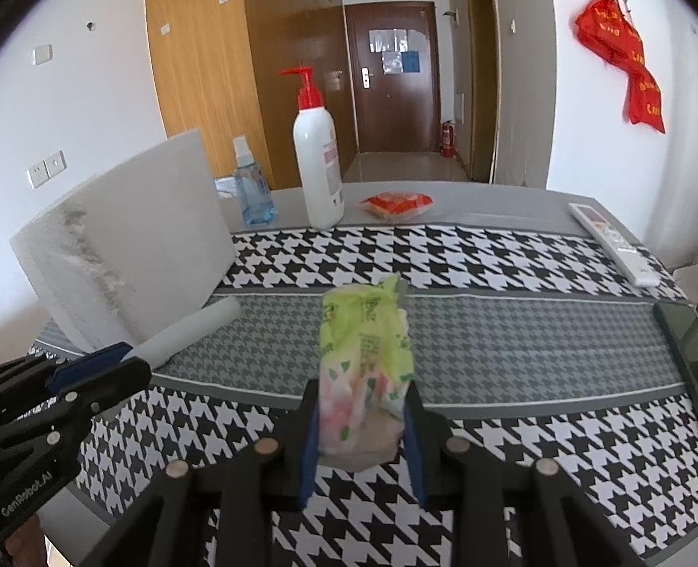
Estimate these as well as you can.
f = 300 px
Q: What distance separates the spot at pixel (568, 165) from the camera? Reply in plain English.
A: The range from the camera to the spot at pixel (568, 165) is 38.4 inches.
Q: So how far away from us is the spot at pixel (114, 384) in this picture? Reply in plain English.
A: Along the camera's viewing axis, the spot at pixel (114, 384) is 4.2 inches out.
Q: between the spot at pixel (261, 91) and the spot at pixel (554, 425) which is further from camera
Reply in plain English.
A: Of the two, the spot at pixel (261, 91) and the spot at pixel (554, 425), the farther is the spot at pixel (261, 91).
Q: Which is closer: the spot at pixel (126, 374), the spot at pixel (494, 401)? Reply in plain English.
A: For the spot at pixel (126, 374) versus the spot at pixel (494, 401), closer to the camera is the spot at pixel (126, 374).
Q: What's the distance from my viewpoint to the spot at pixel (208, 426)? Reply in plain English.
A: From where the picture was taken, the spot at pixel (208, 426) is about 6.7 inches away.
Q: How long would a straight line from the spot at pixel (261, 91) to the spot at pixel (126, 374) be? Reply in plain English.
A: The real-world distance between the spot at pixel (261, 91) and the spot at pixel (126, 374) is approximately 57.0 inches.
